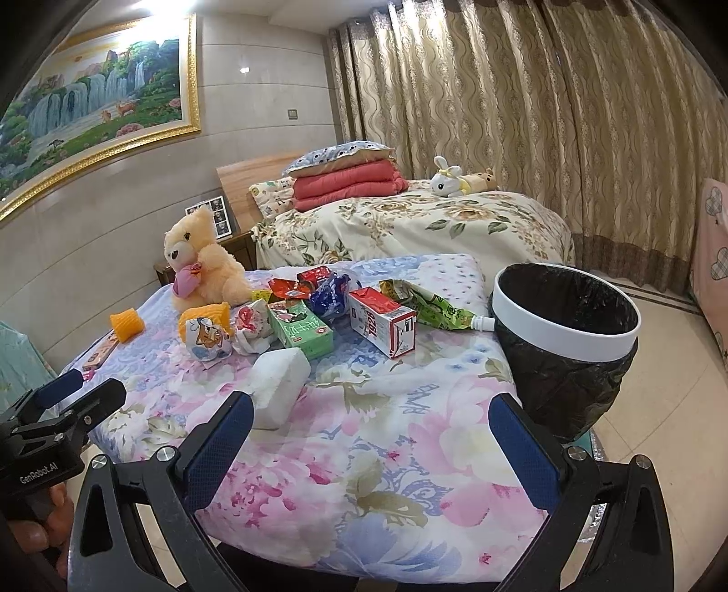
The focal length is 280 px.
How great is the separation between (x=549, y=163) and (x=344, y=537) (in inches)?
76.91

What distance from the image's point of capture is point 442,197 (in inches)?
43.95

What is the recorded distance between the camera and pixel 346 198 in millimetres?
1322

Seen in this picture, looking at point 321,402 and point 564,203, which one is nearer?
point 321,402

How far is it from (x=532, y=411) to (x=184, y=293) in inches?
22.62

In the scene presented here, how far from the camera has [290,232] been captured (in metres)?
1.285

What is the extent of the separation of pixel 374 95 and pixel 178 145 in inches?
59.33

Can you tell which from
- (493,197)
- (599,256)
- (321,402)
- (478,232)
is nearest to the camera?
(321,402)

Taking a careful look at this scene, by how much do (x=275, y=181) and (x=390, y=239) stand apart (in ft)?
3.604

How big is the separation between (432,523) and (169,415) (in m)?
0.279

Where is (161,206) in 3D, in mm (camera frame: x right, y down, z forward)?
(-1209, -611, 1204)

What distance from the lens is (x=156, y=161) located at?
1088 millimetres

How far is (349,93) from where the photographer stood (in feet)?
6.054

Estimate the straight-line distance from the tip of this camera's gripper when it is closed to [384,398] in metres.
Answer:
0.111

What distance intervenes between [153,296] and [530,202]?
145.2 cm

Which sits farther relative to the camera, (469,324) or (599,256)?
(599,256)

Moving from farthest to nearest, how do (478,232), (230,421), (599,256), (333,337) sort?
1. (599,256)
2. (478,232)
3. (333,337)
4. (230,421)

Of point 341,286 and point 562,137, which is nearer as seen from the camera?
point 341,286

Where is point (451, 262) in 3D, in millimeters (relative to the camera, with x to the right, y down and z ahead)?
(150, -92, 494)

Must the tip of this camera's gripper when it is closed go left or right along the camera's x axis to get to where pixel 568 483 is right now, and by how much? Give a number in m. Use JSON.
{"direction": "right", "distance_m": 0.052}

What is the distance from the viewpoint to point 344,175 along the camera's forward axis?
51.25 inches

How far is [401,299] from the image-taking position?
1.049ft

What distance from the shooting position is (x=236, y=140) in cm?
146.2

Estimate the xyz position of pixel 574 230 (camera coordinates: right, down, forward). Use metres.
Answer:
(1.299, -0.522, 1.375)

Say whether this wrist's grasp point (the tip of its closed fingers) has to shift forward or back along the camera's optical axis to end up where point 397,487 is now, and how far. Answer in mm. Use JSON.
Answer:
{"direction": "forward", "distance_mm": 29}

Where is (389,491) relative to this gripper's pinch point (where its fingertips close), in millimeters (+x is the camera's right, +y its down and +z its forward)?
(12, 80, 27)

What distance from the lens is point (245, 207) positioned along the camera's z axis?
146.6 centimetres
